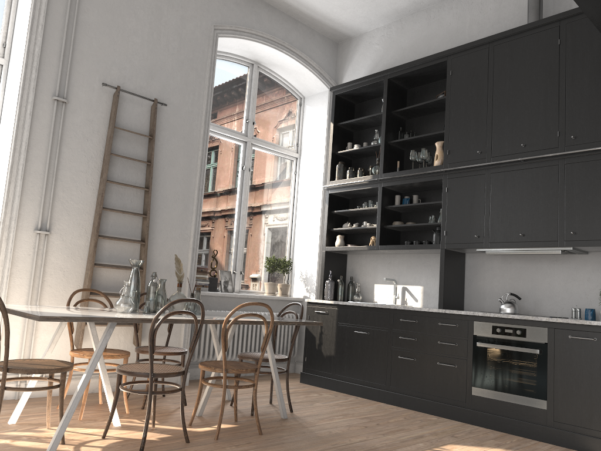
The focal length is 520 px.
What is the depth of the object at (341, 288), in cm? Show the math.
Opposite edges: (341, 276), (340, 301)
Real span ~ 30.2 cm
Apparent span = sqrt((341 - 340)**2 + (301 - 276)**2) = 25 px
Distance from the camera = focal length * real span / apparent span = 520 * 30.2 / 25 = 628.2 cm
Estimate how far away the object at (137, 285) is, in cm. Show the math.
Opposite edges: (135, 259), (135, 312)
Real span ~ 39.9 cm
Apparent span = 312 - 259 = 53 px
Distance from the camera = focal length * real span / apparent span = 520 * 39.9 / 53 = 391.5 cm
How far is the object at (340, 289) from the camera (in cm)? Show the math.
Opposite edges: (341, 275), (340, 301)
Real span ~ 30.8 cm
Apparent span = sqrt((341 - 340)**2 + (301 - 275)**2) = 26 px
Distance from the camera = focal length * real span / apparent span = 520 * 30.8 / 26 = 616.0 cm
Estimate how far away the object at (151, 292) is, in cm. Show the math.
Opposite edges: (154, 271), (148, 313)
Real span ~ 31.3 cm
Apparent span = sqrt((154 - 148)**2 + (313 - 271)**2) = 42 px
Distance from the camera = focal length * real span / apparent span = 520 * 31.3 / 42 = 387.5 cm
